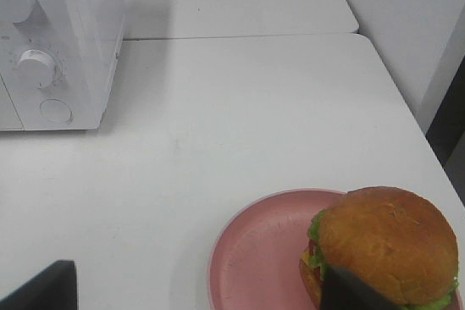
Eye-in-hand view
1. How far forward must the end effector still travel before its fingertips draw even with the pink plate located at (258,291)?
That'd be 21.7 cm.
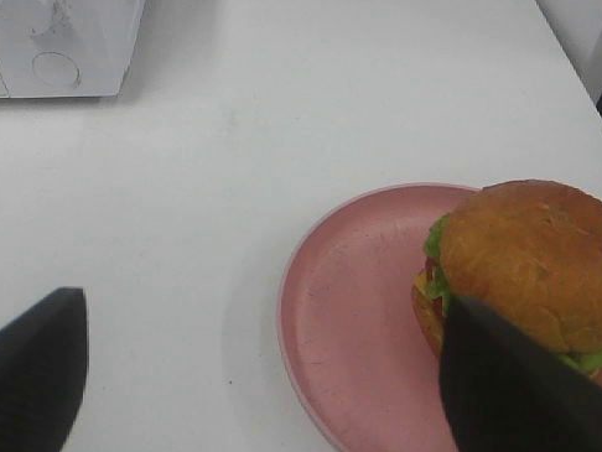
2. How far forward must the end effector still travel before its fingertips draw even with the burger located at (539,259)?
That'd be 16.3 cm.
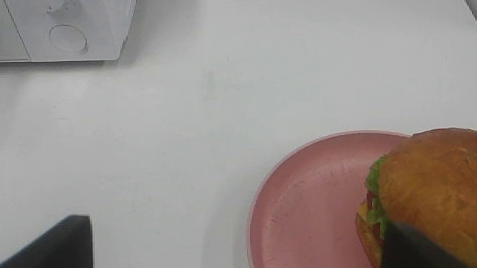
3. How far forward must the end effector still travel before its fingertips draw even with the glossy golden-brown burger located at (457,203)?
That'd be 15.8 cm.
